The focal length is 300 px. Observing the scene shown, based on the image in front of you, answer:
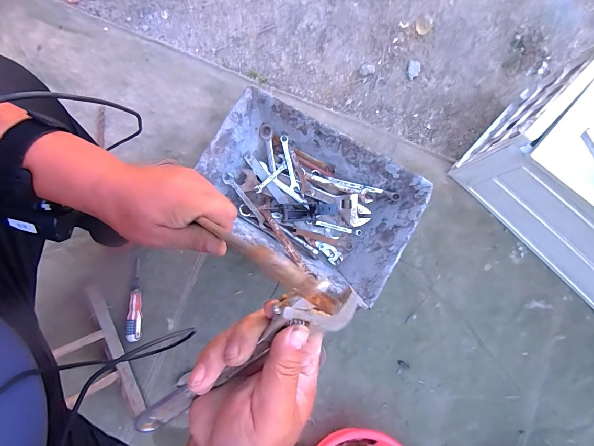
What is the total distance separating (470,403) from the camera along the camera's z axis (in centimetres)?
73.0

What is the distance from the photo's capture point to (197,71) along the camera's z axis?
81.1 centimetres

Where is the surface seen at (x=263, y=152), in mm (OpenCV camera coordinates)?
(-88, -181, 785)

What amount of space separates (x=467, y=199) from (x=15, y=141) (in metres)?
0.869

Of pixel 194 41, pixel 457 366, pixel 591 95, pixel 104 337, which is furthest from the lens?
pixel 194 41

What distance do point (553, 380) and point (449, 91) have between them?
757 mm

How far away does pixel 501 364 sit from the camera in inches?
29.01

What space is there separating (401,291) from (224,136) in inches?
22.10

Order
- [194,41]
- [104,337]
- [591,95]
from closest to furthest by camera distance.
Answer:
[591,95] < [104,337] < [194,41]

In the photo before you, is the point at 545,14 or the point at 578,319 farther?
the point at 545,14

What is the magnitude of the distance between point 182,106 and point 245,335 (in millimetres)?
758

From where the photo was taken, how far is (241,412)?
0.609 feet

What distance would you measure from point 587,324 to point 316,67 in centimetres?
94.1

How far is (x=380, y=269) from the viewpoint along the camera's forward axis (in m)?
0.664

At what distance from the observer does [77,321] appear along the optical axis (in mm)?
663

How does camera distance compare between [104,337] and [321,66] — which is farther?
[321,66]

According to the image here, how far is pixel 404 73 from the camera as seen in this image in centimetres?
84.2

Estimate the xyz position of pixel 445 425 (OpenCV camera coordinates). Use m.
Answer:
(0.352, 0.483, 0.723)

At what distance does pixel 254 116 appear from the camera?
73.0 cm

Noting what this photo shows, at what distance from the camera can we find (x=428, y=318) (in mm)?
739

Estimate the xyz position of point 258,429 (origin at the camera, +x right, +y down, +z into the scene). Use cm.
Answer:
(-2.4, 12.6, 17.9)

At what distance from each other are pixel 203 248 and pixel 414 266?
0.620 meters
